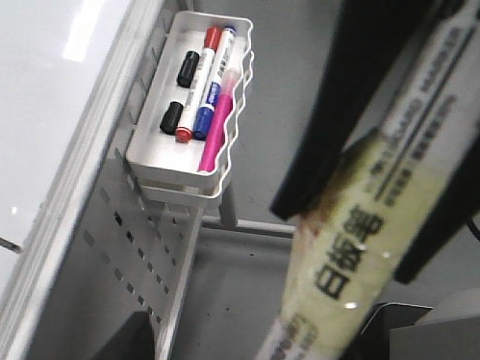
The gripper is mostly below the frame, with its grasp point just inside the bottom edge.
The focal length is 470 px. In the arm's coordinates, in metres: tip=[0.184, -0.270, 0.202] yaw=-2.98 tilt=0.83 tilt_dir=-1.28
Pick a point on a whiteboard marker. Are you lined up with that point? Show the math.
Whiteboard marker: at (313, 347)
Where the gripper would land if it went straight down: (240, 359)
Gap right in the picture ≈ 0.019 m
Gap up in the picture ≈ 0.000 m
Picture right, in the arm's axes = (cos(yaw), sin(yaw)) = (cos(-2.98), sin(-2.98)) = (-0.987, -0.161)
Picture up, in the arm's axes = (-sin(yaw), cos(yaw)) = (0.161, -0.987)
Move = gap right × picture right + gap up × picture up = 0.019 × (-0.987, -0.161) + 0.000 × (0.161, -0.987) = (-0.019, -0.003) m
Goal = tip + move = (0.184, -0.270) + (-0.019, -0.003) = (0.165, -0.273) m
Length of the move = √((-0.019)² + (-0.003)²) = 0.019 m
Lined up (within 0.02 m)? 0.019 < 0.02, so yes
